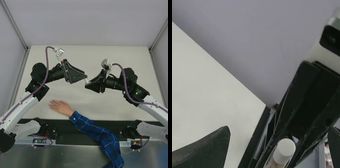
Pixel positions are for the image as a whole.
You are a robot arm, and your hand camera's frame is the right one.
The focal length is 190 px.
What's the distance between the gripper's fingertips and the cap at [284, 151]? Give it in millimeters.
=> about 21 mm
